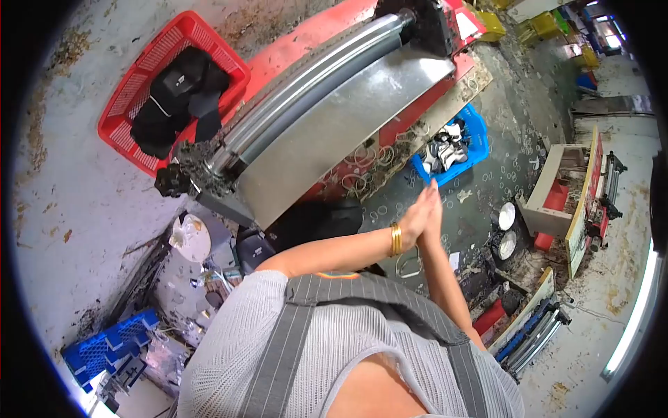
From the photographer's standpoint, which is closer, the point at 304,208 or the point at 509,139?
the point at 304,208

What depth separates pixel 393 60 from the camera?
0.32 metres

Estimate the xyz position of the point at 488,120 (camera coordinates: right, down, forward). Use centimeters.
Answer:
(120.5, -68.9, 133.4)

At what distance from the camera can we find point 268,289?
220 mm

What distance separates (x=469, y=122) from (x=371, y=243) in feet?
4.28

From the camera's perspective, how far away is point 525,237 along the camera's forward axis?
1.54 m

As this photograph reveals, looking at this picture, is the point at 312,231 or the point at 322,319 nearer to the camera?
the point at 322,319

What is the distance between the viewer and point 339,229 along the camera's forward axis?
20.80 inches

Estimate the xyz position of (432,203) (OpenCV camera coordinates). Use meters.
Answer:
(0.161, -0.003, 0.355)

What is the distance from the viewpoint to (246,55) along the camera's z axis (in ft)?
2.22

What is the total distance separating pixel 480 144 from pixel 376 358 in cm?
137.9

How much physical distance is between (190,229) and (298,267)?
0.97 meters

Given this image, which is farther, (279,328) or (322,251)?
(322,251)

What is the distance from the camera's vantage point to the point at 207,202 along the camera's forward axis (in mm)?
264

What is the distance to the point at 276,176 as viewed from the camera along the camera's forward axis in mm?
349

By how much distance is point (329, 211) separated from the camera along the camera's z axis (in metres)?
0.51

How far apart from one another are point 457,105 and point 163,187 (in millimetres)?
731

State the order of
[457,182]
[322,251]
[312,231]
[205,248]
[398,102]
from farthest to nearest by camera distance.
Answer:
[457,182], [205,248], [312,231], [398,102], [322,251]

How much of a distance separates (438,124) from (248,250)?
62.6 cm

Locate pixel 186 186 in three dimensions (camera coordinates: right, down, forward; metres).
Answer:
(-0.201, -0.023, 0.225)

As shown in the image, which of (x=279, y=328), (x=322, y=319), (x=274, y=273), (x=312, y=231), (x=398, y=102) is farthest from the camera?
(x=312, y=231)

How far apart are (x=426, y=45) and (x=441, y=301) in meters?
0.52

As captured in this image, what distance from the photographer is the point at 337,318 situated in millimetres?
181
